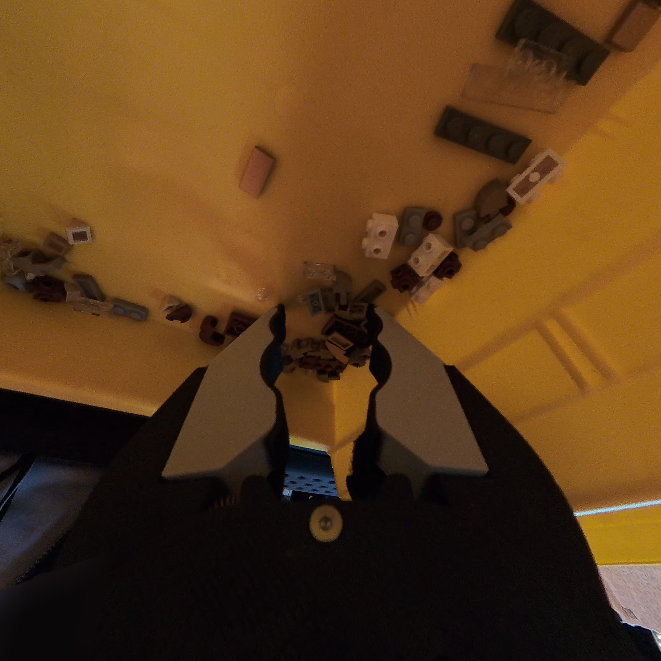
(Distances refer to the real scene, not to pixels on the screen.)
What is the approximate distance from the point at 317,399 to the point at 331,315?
0.065m

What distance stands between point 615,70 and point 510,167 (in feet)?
0.106

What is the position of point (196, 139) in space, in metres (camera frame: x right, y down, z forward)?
(-0.047, -0.066, 0.097)

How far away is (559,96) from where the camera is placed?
8.5 cm

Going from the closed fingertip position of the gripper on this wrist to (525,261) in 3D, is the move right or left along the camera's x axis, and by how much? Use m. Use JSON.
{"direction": "right", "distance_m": 0.074}

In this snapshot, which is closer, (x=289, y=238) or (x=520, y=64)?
(x=520, y=64)

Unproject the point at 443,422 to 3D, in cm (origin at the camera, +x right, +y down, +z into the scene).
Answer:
(3.0, 2.4, 7.4)

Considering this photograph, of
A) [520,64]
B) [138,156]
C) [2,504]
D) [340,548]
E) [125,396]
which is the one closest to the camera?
[340,548]

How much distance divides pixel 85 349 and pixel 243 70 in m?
0.139

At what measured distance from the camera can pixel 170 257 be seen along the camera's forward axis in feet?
0.430

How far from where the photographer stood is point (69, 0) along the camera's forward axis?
7.3 cm

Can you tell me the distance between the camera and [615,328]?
77mm

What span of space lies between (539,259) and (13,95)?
0.181 metres

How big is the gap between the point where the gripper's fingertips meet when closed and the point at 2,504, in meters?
0.380

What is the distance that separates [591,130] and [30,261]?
0.744ft

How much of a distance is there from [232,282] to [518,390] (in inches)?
5.17

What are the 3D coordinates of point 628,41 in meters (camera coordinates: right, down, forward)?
(0.083, -0.080, 0.077)

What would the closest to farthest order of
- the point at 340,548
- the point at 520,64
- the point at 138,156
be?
the point at 340,548, the point at 520,64, the point at 138,156

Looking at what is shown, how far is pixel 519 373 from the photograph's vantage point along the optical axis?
95 millimetres

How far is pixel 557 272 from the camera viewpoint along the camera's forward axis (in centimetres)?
9.3

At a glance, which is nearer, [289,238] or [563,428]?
[563,428]

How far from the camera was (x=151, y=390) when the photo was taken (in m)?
0.141

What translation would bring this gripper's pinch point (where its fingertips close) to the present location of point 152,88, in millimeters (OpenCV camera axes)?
(-54, -62, -66)

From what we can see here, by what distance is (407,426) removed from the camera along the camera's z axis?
72 mm

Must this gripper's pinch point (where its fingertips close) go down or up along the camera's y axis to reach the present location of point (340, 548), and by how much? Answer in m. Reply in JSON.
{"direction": "down", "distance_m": 0.050}

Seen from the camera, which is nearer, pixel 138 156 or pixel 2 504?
pixel 138 156

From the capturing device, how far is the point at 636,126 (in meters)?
0.084
